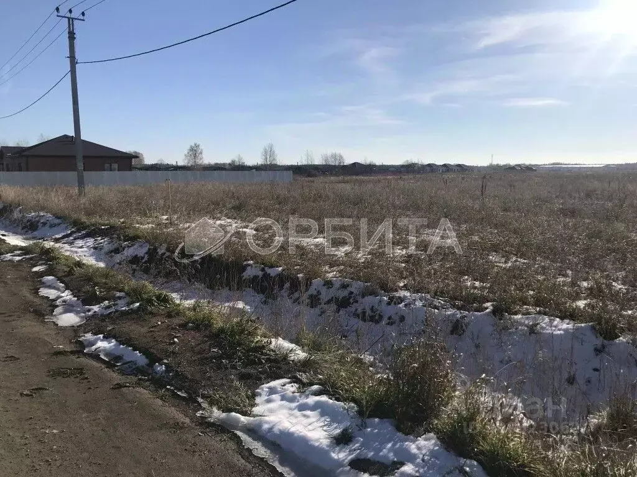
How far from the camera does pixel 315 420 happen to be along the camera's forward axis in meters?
3.80

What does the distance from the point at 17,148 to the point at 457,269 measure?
66.6 m

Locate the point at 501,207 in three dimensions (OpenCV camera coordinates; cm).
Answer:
(668, -112, 1662)

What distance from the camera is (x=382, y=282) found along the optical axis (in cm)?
809

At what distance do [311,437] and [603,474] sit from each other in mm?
1976

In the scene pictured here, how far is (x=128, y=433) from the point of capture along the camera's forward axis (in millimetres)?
3680

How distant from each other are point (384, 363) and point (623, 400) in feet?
7.20

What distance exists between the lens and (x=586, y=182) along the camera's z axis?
30812 millimetres

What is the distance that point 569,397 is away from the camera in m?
5.27

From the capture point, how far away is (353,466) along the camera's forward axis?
325 centimetres

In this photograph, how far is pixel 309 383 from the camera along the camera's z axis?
14.4 feet

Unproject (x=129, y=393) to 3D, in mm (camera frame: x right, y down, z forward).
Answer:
(-1822, 1498, 4402)

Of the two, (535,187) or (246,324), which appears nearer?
(246,324)

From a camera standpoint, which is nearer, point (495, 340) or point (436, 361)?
point (436, 361)

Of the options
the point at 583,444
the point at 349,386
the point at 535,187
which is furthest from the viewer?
the point at 535,187

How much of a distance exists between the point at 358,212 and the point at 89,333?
10540mm

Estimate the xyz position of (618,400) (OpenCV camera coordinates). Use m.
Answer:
(2.75, 1.49, 4.19)

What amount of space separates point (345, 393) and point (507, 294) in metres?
4.15

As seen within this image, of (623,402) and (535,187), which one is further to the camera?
(535,187)

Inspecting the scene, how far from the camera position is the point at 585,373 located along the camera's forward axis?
5.79m

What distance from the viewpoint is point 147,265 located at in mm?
10461

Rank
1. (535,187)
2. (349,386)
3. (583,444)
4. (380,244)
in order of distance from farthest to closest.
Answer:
(535,187) > (380,244) > (349,386) > (583,444)

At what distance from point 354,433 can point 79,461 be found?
2.03 meters
